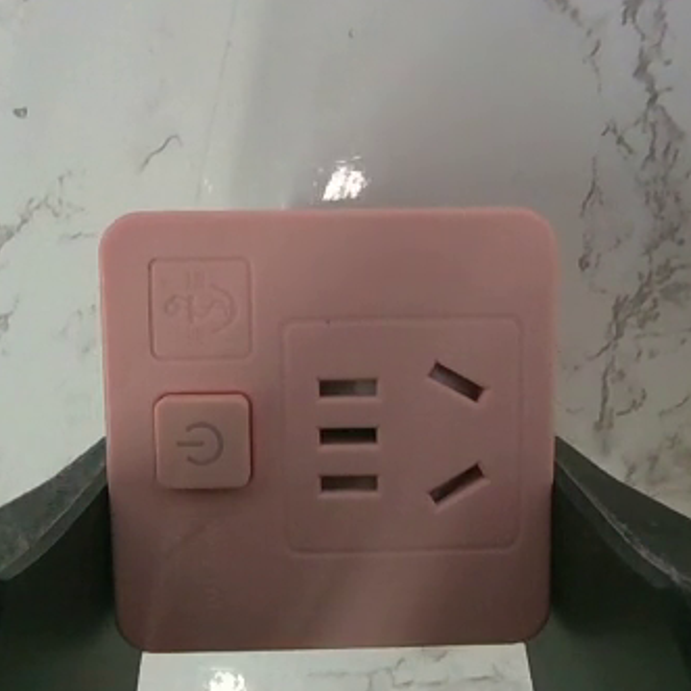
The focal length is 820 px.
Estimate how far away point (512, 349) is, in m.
0.105
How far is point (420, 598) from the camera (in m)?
0.108
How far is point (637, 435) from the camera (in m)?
0.167
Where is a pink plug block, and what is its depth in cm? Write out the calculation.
Position in the image: (332, 376)
Edges: (106, 433), (553, 424)
Apparent size = sqrt((553 - 106)^2 + (433 - 424)^2) = 447 px
Physical size ≈ 5.8 cm
Distance from the camera = focal length * physical size / apparent size = 820 * 5.8 / 447 = 10.6 cm
